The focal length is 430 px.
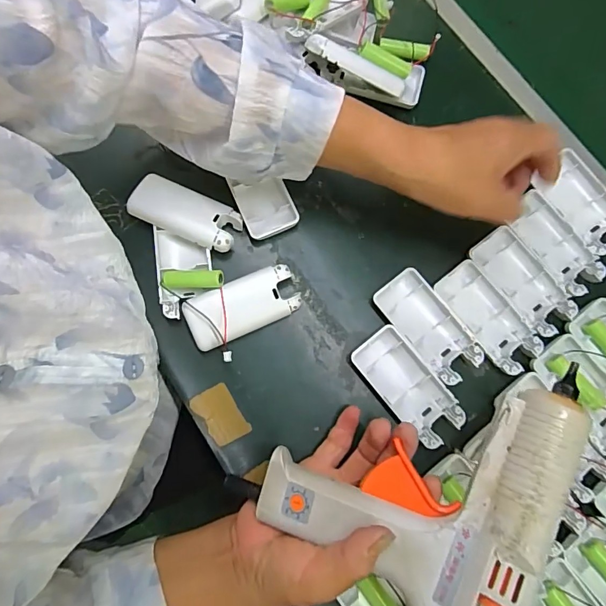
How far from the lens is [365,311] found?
0.372m

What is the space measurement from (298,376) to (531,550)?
184mm

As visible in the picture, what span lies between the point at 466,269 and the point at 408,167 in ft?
0.417

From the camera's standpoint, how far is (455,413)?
0.353 meters

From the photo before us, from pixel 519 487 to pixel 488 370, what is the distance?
126mm

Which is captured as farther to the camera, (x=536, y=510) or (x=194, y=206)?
(x=194, y=206)

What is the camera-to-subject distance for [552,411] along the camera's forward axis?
26.3cm

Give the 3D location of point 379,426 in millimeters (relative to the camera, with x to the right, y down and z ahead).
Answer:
(52, 85, 308)

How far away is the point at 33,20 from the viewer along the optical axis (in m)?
0.195

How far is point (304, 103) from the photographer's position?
0.905 ft

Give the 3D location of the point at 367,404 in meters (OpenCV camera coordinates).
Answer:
(0.051, 0.082, 0.361)

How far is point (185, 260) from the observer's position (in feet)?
1.189

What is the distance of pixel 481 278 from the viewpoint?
37.6 centimetres

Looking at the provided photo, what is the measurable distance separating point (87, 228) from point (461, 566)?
0.973 feet

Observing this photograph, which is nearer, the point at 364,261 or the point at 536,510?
the point at 536,510

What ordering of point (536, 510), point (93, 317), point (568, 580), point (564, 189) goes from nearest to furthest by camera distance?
point (93, 317) → point (536, 510) → point (568, 580) → point (564, 189)

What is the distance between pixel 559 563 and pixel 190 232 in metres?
0.374

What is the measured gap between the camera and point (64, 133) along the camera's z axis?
0.250m

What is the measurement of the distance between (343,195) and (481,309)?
0.156 meters

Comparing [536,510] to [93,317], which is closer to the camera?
[93,317]

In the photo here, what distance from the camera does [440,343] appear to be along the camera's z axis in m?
0.371

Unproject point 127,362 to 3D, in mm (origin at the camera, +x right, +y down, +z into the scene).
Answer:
(-103, 34, 247)

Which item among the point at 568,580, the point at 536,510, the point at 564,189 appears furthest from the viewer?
the point at 564,189
